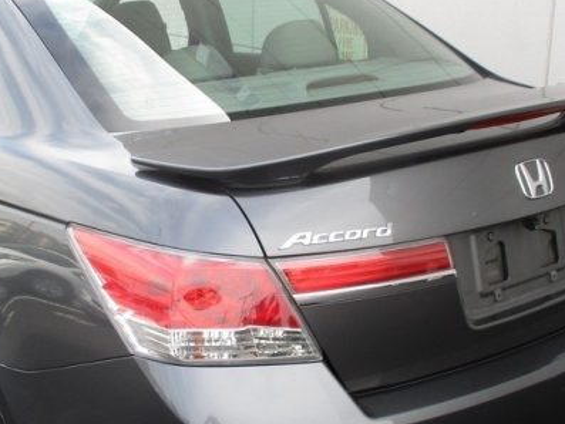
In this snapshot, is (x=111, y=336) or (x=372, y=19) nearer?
(x=111, y=336)

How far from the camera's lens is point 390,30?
3178 mm

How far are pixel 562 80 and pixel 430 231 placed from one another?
13.3 ft

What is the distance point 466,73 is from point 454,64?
69 mm

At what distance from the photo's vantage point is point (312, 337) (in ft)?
6.25

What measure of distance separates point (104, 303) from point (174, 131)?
1.64ft

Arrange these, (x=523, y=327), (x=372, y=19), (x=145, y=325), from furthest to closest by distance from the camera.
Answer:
(x=372, y=19)
(x=523, y=327)
(x=145, y=325)

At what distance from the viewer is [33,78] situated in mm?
2432

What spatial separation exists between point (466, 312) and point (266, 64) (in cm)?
104

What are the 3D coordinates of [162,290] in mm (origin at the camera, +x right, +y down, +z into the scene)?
(-241, 159, 1878)

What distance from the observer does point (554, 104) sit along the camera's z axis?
2.33m

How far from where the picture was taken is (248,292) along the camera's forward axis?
6.13 feet

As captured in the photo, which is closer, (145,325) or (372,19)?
(145,325)

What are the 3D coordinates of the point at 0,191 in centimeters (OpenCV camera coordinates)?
(-69, -5, 227)

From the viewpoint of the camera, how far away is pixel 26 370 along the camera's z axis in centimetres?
211

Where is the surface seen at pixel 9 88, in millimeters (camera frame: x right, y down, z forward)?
(-727, -328, 2467)

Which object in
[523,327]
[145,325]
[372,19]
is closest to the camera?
[145,325]

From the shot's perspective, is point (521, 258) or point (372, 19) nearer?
point (521, 258)

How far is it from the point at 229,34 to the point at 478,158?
1062 mm

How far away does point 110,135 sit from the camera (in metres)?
2.21

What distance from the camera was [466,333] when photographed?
211 centimetres

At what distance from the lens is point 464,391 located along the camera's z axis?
6.77ft

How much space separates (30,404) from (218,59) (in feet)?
3.79
